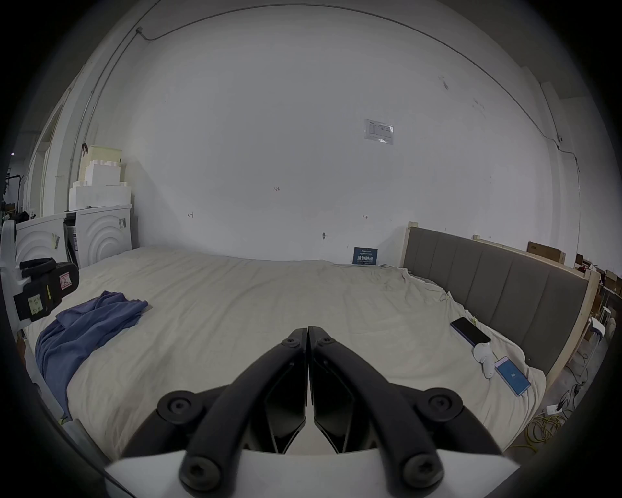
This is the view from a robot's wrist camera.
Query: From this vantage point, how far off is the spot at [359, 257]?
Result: 49.9 in
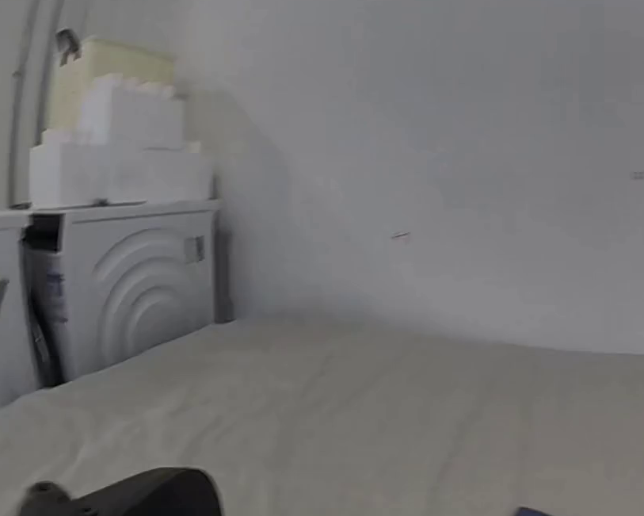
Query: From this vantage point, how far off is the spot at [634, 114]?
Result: 35.7 in
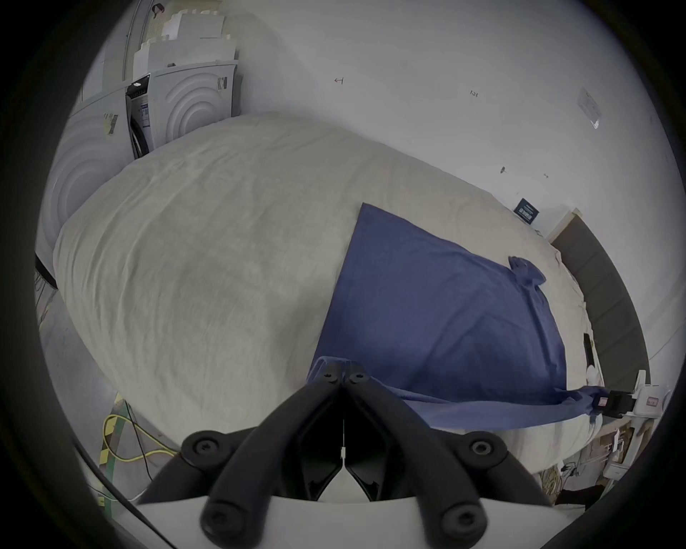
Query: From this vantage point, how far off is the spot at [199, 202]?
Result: 12.5 in
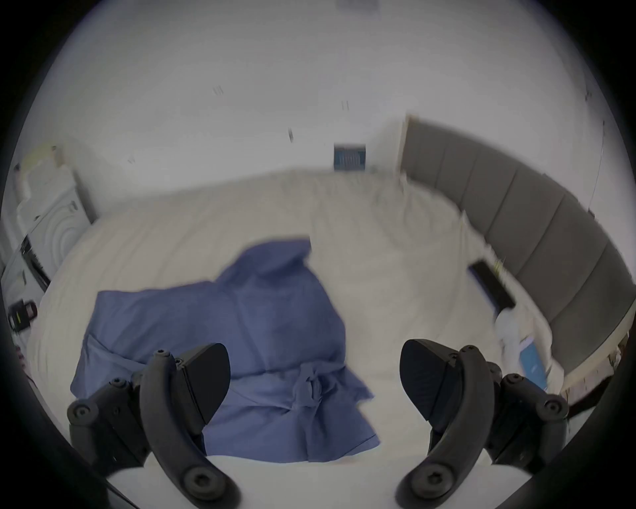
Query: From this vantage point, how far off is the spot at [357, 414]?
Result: 7.7 in
